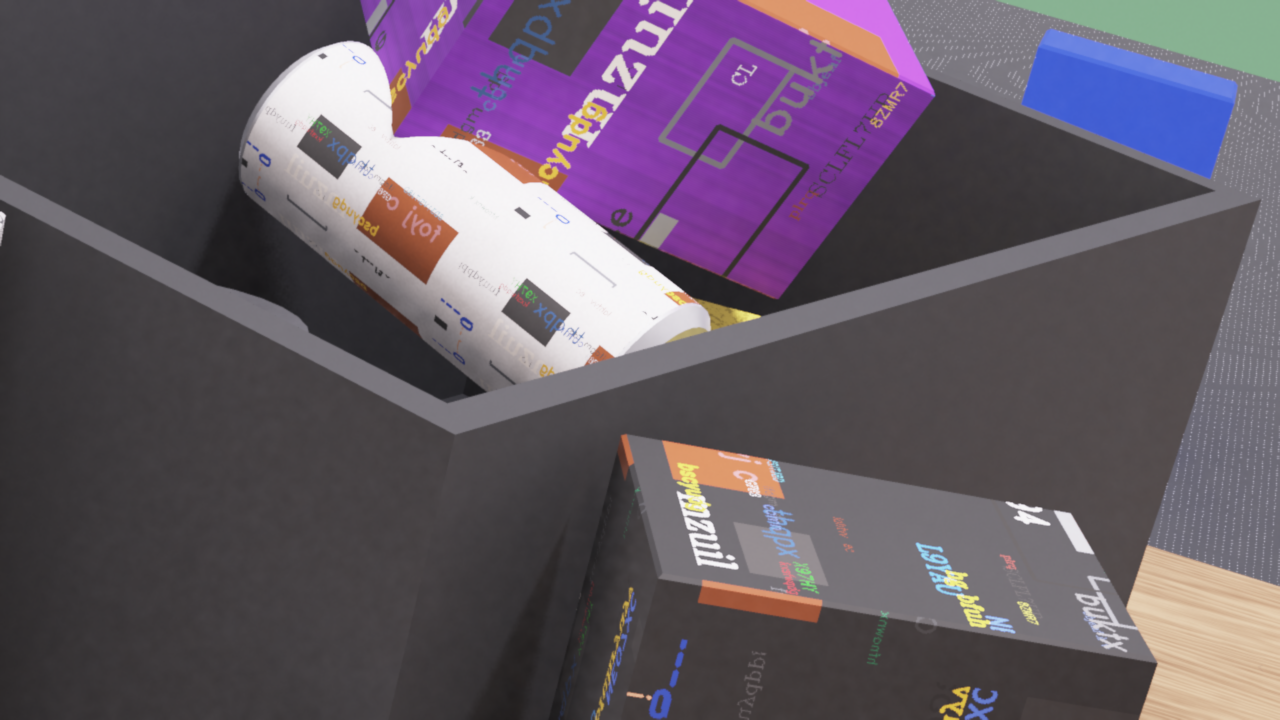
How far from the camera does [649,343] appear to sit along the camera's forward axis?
728 mm

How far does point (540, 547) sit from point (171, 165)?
0.297 metres

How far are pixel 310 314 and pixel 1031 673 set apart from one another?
0.430m

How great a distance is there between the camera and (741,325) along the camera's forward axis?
619 millimetres

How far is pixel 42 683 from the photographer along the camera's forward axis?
0.598 m

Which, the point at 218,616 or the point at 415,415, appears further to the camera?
the point at 218,616

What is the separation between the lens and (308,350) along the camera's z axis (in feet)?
1.790

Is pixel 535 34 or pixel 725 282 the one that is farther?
pixel 725 282

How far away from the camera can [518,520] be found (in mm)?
555

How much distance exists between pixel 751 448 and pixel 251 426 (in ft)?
0.404

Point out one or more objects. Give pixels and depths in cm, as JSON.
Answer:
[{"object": "can", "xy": [449, 231], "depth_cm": 74.5}]

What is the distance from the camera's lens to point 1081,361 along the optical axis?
76.6 centimetres

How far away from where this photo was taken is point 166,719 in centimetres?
57.9

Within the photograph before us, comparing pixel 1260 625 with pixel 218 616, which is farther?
pixel 1260 625

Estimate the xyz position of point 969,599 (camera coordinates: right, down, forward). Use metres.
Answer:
(0.061, 0.044, 0.529)

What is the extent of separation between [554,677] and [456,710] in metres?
0.034

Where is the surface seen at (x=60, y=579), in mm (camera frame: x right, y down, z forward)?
(-119, 45, 590)

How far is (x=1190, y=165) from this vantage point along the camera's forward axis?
3.003m
